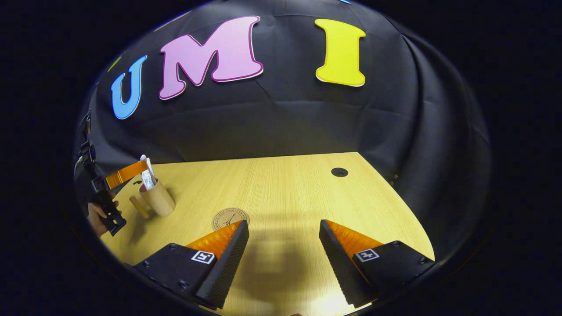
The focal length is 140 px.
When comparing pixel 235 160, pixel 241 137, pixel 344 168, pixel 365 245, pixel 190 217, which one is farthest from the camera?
pixel 235 160

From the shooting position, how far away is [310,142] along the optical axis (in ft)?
1.69

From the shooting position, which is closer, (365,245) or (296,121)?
(365,245)

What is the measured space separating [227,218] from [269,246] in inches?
5.10

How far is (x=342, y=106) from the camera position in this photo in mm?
413

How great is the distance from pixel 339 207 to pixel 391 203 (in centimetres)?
15.2

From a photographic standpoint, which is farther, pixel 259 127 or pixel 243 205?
pixel 259 127

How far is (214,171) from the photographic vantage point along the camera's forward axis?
0.50 m

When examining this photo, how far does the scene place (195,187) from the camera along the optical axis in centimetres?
40.8

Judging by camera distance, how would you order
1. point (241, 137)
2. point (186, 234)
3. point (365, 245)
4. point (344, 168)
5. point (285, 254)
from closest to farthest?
point (365, 245) → point (285, 254) → point (186, 234) → point (344, 168) → point (241, 137)

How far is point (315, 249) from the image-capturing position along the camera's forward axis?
0.21 m

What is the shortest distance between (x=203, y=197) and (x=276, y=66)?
0.49 metres

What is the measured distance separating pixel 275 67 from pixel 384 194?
0.51 metres

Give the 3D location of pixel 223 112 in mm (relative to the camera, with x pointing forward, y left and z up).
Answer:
(409, 187, 184)

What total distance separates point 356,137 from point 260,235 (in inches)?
19.69

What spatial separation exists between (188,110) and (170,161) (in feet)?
1.17

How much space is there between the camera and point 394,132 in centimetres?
43.7

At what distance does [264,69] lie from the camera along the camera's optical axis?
32.4 cm

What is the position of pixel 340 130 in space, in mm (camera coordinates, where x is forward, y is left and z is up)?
(476, -218, 132)

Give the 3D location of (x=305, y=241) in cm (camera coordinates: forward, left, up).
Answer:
(22.9, -4.6, -17.1)

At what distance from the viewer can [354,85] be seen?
35.4 centimetres

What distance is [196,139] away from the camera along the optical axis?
474 millimetres
